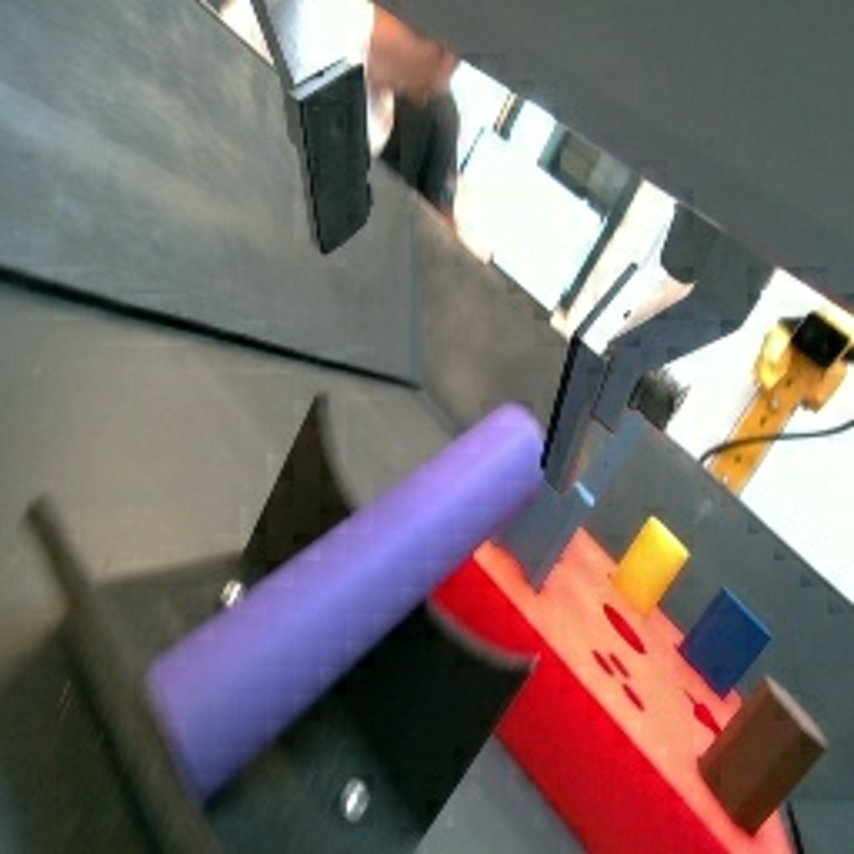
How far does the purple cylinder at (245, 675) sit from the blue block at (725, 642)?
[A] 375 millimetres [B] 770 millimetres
A

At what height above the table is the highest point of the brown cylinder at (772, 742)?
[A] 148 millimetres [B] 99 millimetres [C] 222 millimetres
B

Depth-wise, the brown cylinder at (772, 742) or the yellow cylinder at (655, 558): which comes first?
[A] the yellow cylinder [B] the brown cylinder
B

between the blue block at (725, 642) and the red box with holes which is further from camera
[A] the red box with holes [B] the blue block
B

